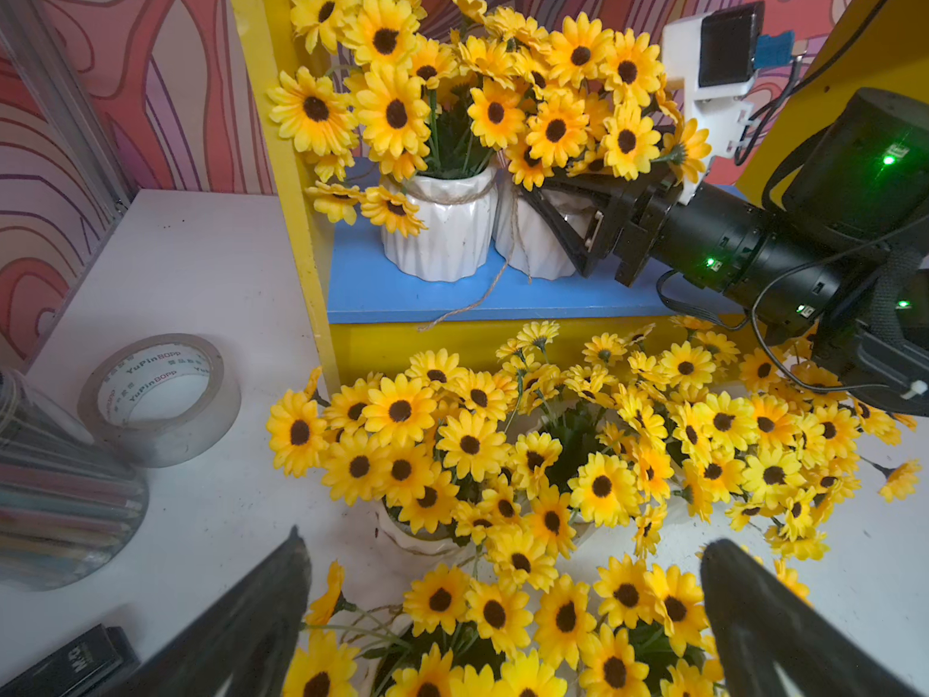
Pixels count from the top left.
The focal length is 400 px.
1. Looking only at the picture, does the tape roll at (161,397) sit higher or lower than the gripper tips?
The tape roll at (161,397) is higher in the picture.
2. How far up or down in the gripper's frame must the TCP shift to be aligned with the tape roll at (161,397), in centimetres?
The gripper's vertical error to the tape roll at (161,397), expressed in its own frame, is 12.4 centimetres down.
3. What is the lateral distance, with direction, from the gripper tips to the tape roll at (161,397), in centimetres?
Approximately 31.3 centimetres to the left.
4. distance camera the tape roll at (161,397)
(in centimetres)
The tape roll at (161,397) sits about 36.4 centimetres away.
